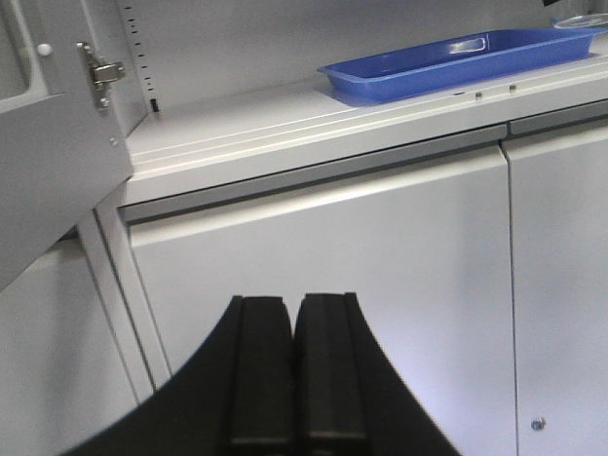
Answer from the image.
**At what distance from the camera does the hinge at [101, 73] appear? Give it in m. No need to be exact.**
I'd say 0.44m.

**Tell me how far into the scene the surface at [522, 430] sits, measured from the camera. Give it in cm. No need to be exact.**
70cm, roughly.

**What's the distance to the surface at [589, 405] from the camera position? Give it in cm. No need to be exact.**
It's roughly 71cm from the lens.

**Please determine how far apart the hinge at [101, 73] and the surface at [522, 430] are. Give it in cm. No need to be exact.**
Straight line: 70cm.

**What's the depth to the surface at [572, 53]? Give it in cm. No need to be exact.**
The depth is 61cm.

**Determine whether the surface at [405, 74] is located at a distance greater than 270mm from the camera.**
yes

